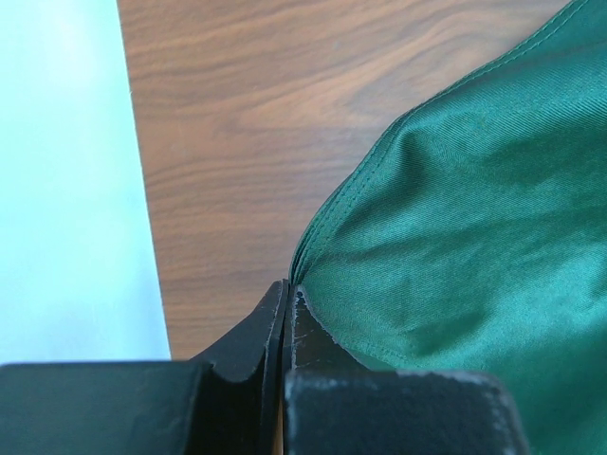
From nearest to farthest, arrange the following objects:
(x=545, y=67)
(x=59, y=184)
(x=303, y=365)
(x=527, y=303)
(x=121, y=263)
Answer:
(x=303, y=365) < (x=545, y=67) < (x=527, y=303) < (x=59, y=184) < (x=121, y=263)

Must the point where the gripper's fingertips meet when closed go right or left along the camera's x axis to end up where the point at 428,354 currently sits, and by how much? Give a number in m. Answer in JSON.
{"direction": "right", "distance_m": 0.072}

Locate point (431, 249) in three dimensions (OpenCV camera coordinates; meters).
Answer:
(0.062, 0.010, 0.189)

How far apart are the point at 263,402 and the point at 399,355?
0.541 feet

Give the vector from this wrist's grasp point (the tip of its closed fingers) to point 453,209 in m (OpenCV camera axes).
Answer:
(0.079, -0.035, 0.033)

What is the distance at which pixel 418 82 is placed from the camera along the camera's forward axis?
0.595 feet

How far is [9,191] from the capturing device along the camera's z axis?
206 millimetres

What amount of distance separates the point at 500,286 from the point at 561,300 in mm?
28

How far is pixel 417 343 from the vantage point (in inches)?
7.91

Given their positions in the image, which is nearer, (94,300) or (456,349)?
(456,349)

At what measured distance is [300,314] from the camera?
0.352 feet

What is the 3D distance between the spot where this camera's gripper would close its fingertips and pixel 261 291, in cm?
8.1

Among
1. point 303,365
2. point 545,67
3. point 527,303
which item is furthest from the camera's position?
point 527,303

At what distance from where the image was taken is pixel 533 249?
17.8cm

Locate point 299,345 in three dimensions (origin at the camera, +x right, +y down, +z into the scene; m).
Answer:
(-0.002, 0.026, 0.085)

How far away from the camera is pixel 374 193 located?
191 mm

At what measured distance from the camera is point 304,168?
8.10 inches

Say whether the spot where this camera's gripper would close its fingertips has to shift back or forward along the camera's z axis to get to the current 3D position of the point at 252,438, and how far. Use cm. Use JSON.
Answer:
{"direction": "back", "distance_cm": 9.0}

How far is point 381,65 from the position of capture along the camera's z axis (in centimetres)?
18.6

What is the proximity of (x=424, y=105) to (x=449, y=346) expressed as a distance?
12.5 cm

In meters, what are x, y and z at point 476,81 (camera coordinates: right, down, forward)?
(0.078, -0.070, 0.172)

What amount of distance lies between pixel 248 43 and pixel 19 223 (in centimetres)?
16.9

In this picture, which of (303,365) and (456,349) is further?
(456,349)

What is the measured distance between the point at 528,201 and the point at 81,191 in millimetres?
255

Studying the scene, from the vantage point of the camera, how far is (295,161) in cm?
20.7

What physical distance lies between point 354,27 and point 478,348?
6.98 inches
